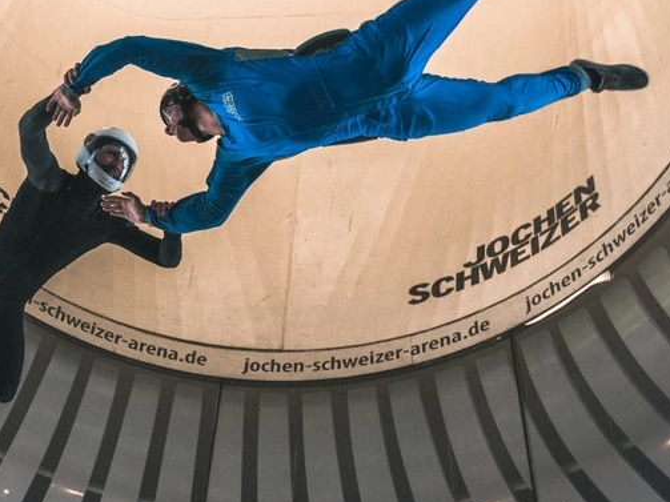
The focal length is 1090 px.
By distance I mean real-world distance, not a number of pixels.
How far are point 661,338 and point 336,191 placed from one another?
1.66m

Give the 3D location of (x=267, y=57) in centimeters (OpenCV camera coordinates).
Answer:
(-23, -63, 359)

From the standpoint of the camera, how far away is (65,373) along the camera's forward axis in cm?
491

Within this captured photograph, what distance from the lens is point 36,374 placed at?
190 inches

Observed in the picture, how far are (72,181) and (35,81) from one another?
1.52 meters

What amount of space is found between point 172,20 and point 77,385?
6.12 ft

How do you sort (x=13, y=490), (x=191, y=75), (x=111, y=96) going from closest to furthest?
(x=191, y=75)
(x=13, y=490)
(x=111, y=96)

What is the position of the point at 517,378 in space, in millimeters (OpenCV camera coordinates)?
(790, 568, 4994)

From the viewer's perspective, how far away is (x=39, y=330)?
16.2 feet

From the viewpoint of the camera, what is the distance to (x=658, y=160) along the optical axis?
15.8 feet

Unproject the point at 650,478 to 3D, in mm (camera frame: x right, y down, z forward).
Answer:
(1178, 869, 4360)

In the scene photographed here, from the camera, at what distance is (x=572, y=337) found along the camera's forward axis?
4.93 m

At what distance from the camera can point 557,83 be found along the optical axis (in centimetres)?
401

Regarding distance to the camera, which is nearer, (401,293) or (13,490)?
(13,490)

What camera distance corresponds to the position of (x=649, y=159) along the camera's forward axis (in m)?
4.87

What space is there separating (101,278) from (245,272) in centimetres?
72

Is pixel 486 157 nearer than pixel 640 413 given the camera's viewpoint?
No

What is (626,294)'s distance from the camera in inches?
190

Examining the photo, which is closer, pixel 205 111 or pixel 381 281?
pixel 205 111

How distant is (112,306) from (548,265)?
201 centimetres

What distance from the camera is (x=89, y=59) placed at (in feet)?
10.8

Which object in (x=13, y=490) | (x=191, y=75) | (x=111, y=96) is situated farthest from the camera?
(x=111, y=96)

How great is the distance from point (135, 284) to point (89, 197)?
153 cm
